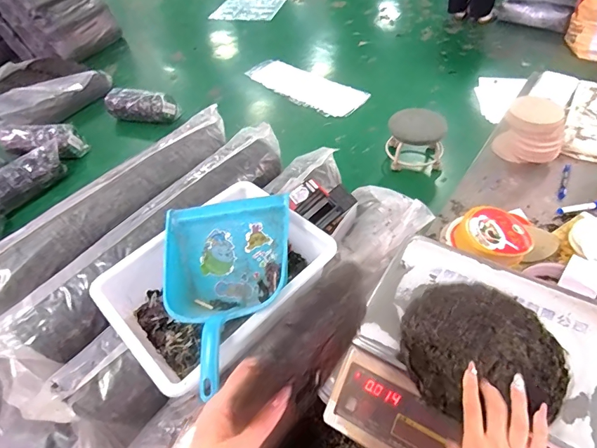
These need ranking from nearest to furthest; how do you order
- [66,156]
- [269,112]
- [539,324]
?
[539,324] < [66,156] < [269,112]

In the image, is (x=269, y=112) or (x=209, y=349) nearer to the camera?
(x=209, y=349)

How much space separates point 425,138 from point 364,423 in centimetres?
163.6

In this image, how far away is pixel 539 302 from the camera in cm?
57.9

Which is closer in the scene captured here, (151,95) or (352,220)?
(352,220)

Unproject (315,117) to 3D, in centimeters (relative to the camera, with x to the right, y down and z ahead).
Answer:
(10.2, -65.2, 242.3)

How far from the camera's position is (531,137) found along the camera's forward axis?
109.9 centimetres

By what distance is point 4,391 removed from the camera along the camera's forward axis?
2.845 feet

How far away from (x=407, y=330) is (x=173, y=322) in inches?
15.91

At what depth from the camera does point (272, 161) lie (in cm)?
106.4

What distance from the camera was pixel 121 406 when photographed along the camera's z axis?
0.676 meters

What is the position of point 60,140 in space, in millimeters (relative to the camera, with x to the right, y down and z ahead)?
(-1302, -458, 2204)

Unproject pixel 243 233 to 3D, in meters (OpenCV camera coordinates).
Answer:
(-0.100, 0.017, 0.728)

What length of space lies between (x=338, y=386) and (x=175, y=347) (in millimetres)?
281

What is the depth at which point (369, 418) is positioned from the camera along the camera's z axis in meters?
0.571

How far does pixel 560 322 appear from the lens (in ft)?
1.835

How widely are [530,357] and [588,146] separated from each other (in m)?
0.940

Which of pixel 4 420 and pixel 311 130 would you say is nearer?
pixel 4 420

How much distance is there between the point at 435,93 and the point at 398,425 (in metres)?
2.303

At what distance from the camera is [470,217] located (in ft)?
2.852

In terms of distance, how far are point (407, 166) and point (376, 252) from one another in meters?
1.433

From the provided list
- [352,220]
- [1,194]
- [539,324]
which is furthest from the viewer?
[1,194]

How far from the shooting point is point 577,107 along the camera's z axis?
1.268 m
